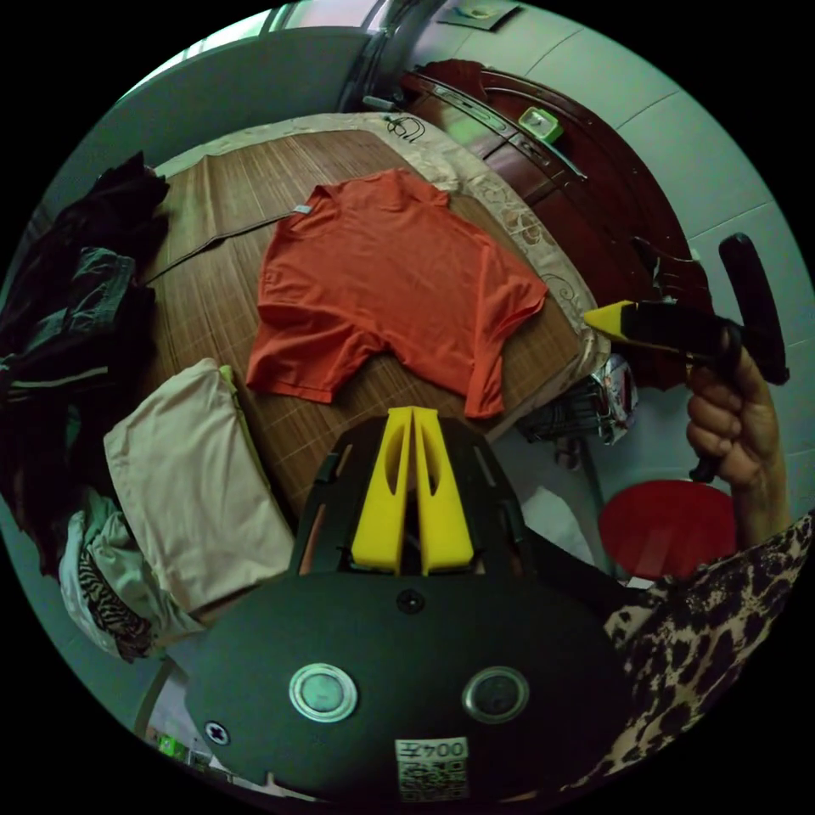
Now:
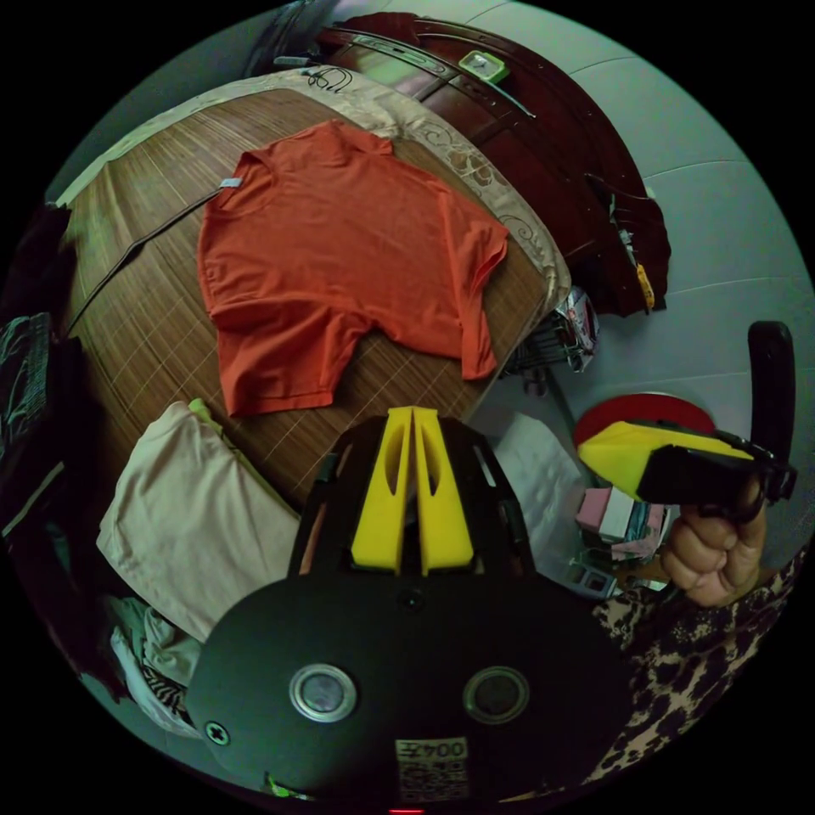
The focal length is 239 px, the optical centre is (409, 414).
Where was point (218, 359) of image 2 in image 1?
[254, 341]
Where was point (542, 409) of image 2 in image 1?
[570, 484]
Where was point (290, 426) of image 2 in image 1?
[291, 410]
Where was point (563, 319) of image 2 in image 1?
[597, 386]
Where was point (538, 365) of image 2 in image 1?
[573, 434]
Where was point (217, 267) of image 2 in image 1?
[275, 274]
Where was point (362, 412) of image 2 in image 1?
[357, 417]
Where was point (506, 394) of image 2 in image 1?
[532, 460]
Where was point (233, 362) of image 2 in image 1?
[263, 346]
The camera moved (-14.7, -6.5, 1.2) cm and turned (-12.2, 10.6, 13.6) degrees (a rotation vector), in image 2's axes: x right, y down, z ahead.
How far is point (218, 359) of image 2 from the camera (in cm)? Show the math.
Match in image 1: (254, 341)
Lens distortion: too large to triangulate
Estimated depth ≈ 40.4 cm
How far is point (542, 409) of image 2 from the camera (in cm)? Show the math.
Match in image 1: (570, 484)
Lens distortion: too large to triangulate
Estimated depth ≈ 227.2 cm
